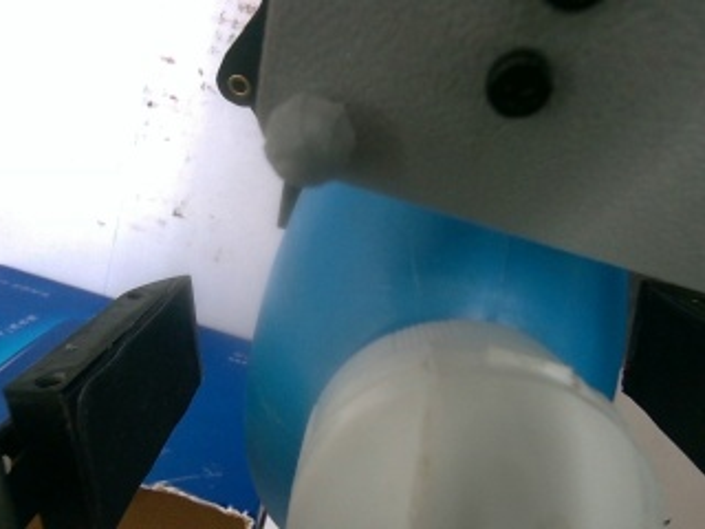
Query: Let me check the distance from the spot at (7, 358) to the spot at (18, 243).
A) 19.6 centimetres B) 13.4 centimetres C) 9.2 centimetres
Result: B
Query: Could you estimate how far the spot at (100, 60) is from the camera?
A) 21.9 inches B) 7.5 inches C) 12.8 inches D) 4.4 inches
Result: C
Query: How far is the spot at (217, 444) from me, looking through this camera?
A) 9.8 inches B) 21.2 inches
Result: A
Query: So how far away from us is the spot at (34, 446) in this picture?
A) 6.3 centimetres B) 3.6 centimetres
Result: A
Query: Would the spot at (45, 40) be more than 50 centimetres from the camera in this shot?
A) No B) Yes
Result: A
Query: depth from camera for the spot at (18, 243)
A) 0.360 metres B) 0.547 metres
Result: A
